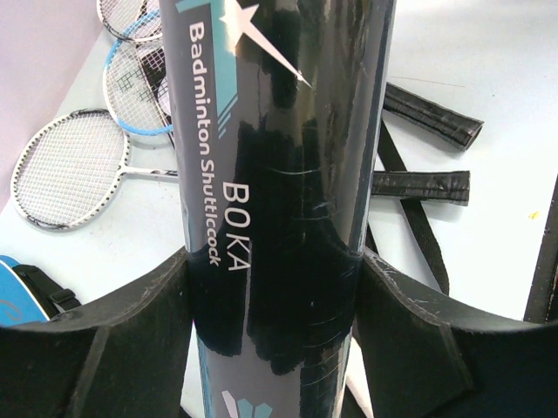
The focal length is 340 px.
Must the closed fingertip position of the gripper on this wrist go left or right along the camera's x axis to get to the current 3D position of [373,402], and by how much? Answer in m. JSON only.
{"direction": "right", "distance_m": 0.032}

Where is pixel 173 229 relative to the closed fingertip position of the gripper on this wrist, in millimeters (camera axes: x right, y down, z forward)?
(-130, 4, 266)

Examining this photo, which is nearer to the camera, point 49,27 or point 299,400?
point 299,400

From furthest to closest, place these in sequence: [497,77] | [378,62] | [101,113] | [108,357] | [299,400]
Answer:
1. [101,113]
2. [497,77]
3. [299,400]
4. [378,62]
5. [108,357]

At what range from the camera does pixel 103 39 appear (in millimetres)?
590

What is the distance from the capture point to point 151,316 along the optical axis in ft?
0.278

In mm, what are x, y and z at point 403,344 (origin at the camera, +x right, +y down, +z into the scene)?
(30, 33, 85)

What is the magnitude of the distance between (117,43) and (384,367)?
1.989 feet

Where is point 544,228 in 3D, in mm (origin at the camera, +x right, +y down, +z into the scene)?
(226, 15, 290)

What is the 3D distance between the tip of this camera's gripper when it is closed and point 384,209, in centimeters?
21.4

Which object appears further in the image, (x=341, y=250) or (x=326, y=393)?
(x=326, y=393)

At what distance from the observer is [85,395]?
6.1 cm

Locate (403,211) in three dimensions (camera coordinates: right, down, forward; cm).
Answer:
(11.8, -0.1, 33.0)

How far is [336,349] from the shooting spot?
119 mm

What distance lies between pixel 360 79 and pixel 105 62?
55.8 cm

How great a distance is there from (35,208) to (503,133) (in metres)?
0.618

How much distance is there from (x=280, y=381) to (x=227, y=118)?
8.8cm

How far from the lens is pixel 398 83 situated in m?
0.376

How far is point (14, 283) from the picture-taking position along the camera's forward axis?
449 mm

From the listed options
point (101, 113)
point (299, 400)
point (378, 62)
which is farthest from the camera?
point (101, 113)

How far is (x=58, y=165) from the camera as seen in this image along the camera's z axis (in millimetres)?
522

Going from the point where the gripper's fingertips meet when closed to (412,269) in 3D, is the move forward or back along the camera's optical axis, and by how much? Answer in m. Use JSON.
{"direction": "forward", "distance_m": 0.162}

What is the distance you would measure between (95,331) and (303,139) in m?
0.061

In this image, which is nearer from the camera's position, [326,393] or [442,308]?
[442,308]

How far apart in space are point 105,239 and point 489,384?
1.561ft

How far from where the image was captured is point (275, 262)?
3.88 inches

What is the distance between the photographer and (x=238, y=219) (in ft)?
0.315
